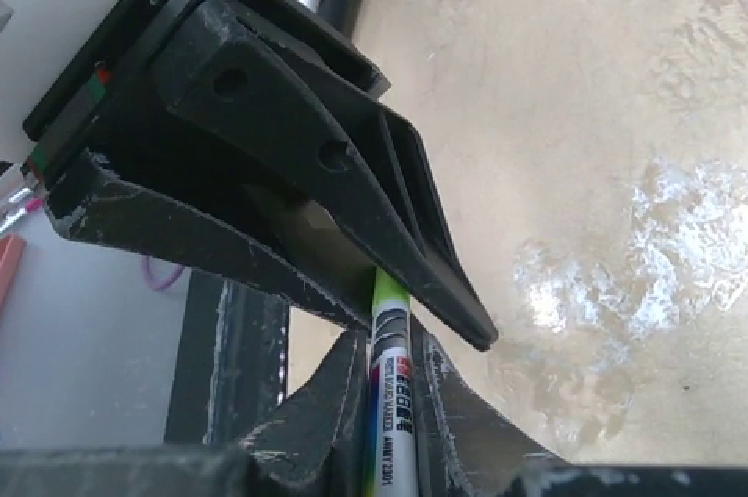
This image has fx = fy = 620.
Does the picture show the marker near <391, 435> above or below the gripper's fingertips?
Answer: Below.
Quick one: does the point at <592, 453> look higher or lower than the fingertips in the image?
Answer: Lower.
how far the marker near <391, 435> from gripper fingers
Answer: Approximately 4.3 centimeters.
